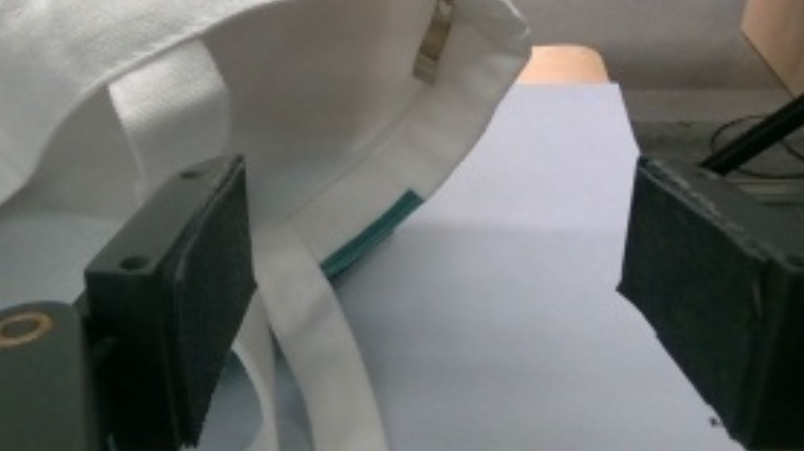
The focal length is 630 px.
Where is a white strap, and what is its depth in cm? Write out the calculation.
Position in the image: (308, 322)
Endpoints: (300, 385), (364, 367)
Span in the image = sqrt((364 - 300)^2 + (385 - 367)^2) = 66 px
Physical span: about 2.2 cm
Depth = focal length * physical span / span in the image = 630 * 2.2 / 66 = 21.0 cm
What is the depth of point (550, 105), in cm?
38.4
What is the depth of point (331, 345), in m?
0.214
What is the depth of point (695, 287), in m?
0.085
